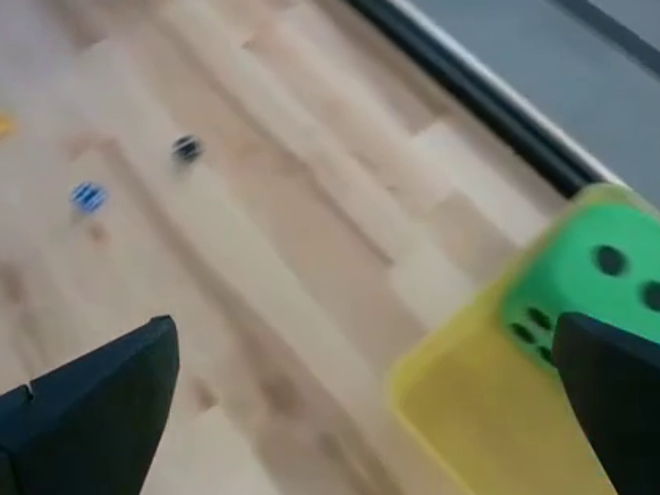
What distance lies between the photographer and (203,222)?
370 mm

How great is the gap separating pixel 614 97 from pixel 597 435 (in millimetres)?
1577

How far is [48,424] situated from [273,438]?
0.260m

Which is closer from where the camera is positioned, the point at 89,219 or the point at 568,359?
the point at 568,359

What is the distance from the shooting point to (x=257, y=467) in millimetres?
301

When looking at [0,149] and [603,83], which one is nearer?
[0,149]

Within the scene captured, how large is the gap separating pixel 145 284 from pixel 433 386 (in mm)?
202

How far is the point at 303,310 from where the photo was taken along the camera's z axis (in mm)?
340

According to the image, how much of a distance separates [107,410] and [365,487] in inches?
9.86

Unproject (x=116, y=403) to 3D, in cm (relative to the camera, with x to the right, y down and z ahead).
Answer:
(-3.3, 2.4, 8.0)

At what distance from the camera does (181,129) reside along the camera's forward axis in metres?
0.405

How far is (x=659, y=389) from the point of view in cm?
7.8

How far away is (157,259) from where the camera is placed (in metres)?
0.359

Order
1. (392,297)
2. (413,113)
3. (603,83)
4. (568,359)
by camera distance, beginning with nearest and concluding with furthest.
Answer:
(568,359) → (392,297) → (413,113) → (603,83)

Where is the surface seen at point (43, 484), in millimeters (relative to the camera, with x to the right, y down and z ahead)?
(-36, 30, 63)

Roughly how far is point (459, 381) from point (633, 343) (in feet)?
0.784

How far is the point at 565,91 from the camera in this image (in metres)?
1.428

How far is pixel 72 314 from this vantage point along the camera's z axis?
0.345 m

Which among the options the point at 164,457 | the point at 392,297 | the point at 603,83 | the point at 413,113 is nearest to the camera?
the point at 164,457

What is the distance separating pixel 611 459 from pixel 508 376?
0.238 meters

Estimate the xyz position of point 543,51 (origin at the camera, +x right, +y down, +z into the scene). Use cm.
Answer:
(61.6, -56.6, 149.7)

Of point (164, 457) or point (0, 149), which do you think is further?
point (0, 149)

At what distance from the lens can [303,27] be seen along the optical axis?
0.442 metres
